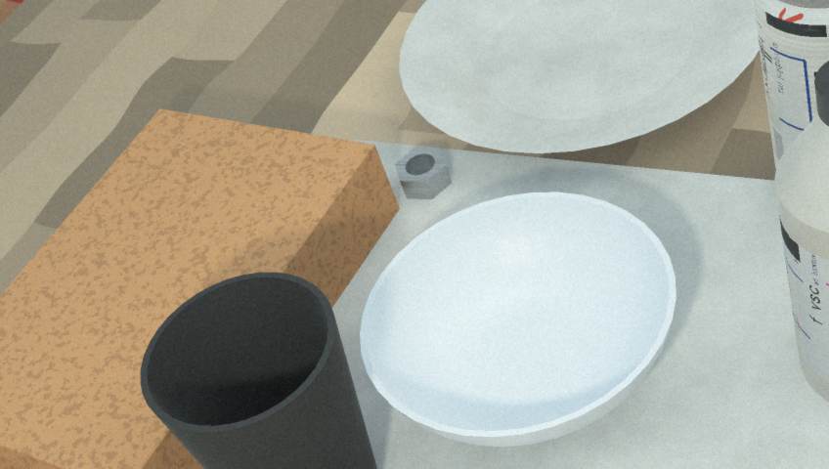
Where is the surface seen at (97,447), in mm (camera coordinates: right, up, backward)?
(-140, -94, -635)

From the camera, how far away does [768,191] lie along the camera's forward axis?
0.702 meters

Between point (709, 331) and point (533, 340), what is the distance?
8.1 cm

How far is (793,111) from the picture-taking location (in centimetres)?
63.9

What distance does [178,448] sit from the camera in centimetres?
64.0

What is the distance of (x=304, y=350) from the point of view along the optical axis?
2.035ft

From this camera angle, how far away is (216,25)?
94.2 cm

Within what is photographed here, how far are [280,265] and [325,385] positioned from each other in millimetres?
139

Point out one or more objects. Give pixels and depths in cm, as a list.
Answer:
- bowl [519, 319]: 68.1 cm

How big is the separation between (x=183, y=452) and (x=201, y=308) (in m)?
0.079

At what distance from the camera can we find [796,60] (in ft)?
2.016

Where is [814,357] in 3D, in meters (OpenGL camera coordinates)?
(0.165, -0.051, -0.592)

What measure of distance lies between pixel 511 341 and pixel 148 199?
0.212 m

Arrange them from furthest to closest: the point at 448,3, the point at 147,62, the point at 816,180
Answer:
the point at 147,62, the point at 448,3, the point at 816,180

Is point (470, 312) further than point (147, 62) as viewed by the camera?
No

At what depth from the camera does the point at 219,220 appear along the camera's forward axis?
723 mm

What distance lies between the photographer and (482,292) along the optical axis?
69.2 centimetres

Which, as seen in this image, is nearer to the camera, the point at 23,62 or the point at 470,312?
the point at 470,312
